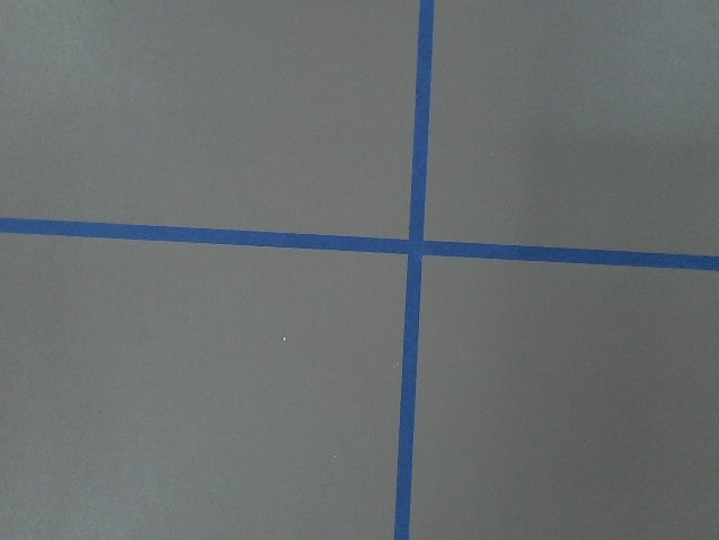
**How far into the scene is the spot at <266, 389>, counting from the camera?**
35.3 centimeters.

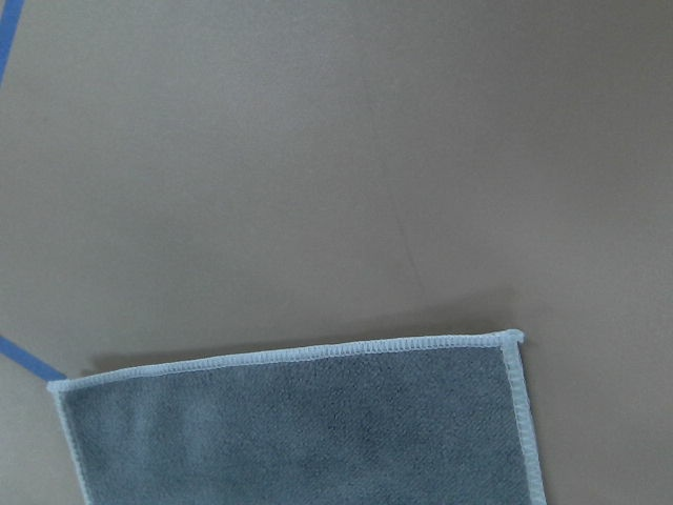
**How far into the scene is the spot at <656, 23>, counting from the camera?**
19.0 centimeters.

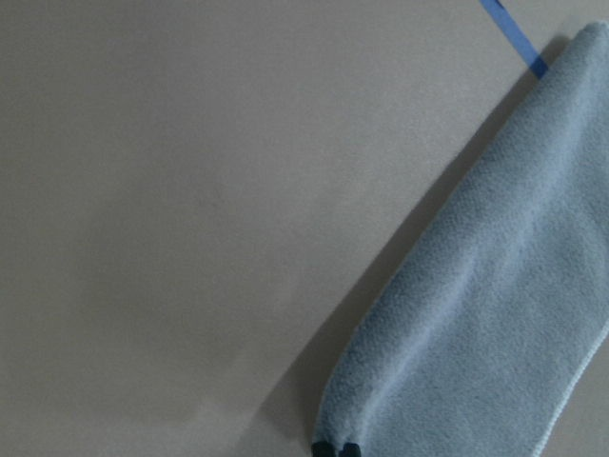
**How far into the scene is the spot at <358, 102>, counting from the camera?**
18.7 centimeters.

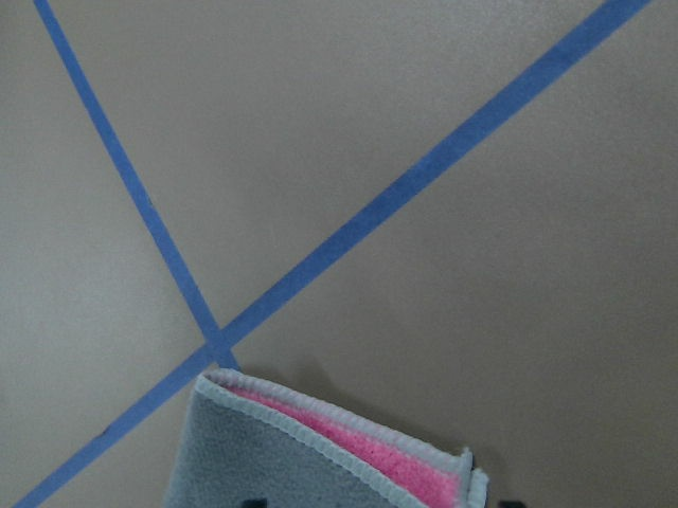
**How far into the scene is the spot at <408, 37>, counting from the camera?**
19.6 centimeters.

